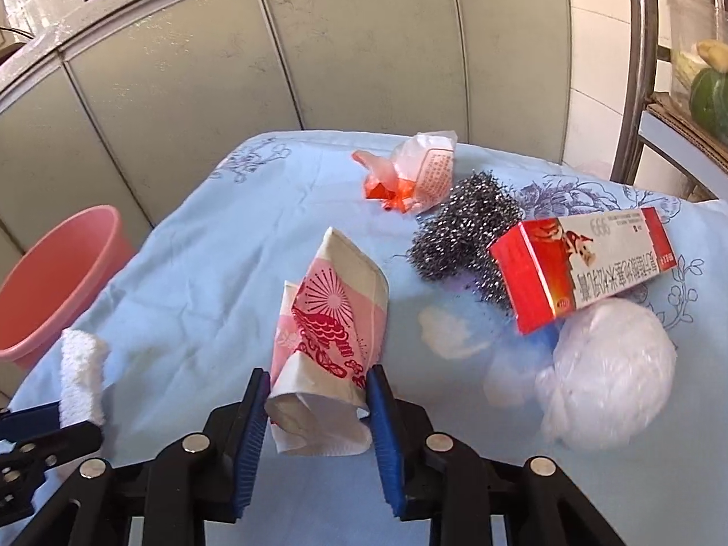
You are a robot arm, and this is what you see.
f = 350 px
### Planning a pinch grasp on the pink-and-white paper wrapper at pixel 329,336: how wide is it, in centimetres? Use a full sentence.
From the image, the width of the pink-and-white paper wrapper at pixel 329,336 is estimated at 4.1 centimetres.

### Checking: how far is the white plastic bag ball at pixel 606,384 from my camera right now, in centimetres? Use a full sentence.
From the viewpoint of this photo, the white plastic bag ball at pixel 606,384 is 8.9 centimetres away.

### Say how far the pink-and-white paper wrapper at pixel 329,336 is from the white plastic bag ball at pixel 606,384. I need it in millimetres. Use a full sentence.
The vector from the pink-and-white paper wrapper at pixel 329,336 to the white plastic bag ball at pixel 606,384 has a length of 105 millimetres.

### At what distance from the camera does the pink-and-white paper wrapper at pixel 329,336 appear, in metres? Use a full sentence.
From the lens, the pink-and-white paper wrapper at pixel 329,336 is about 0.127 metres away.

